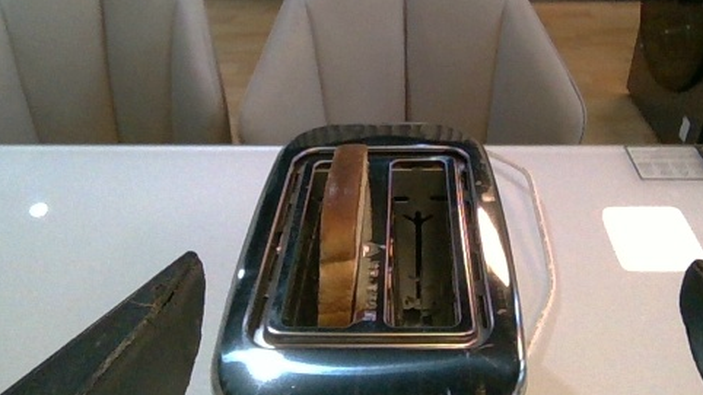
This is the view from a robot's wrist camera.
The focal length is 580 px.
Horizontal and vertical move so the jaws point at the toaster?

Left by 2.1 cm, then down by 15.3 cm

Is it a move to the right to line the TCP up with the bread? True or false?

False

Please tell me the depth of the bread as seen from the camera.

About 30.1 cm

